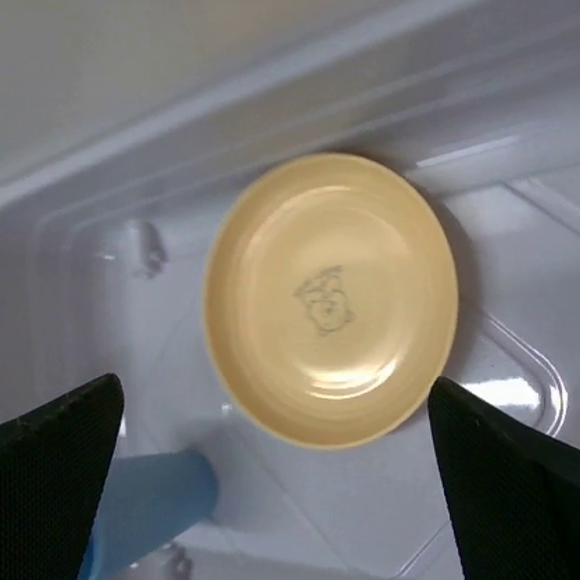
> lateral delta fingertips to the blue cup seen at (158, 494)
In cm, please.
9.4 centimeters left
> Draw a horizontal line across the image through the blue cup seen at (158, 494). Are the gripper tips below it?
no
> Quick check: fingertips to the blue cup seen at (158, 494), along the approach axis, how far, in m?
0.073 meters
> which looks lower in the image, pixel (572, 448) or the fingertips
pixel (572, 448)
